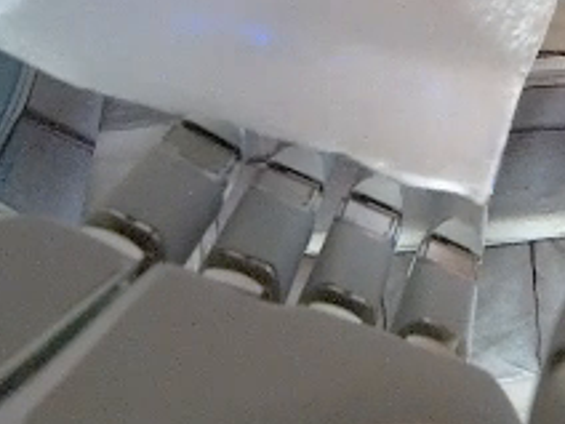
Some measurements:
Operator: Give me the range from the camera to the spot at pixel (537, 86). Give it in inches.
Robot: 26.3 inches.
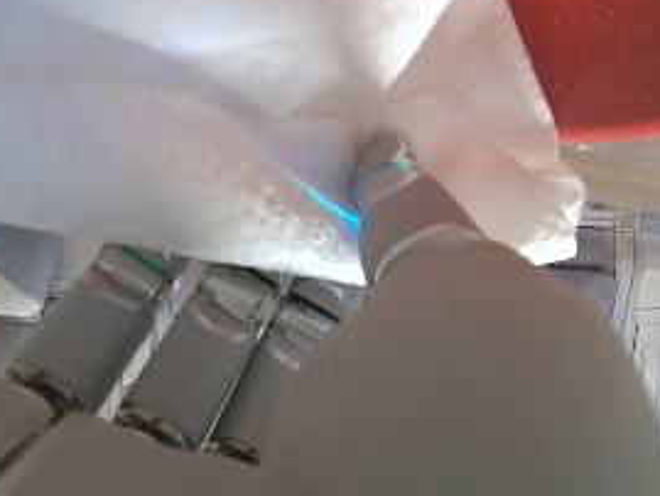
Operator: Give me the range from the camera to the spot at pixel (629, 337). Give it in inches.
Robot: 28.6 inches.
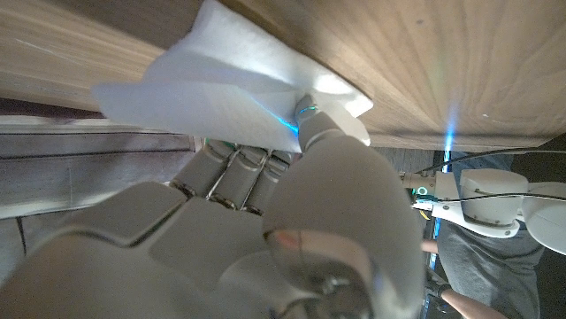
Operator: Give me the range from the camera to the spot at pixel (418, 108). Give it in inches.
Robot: 7.5 inches.
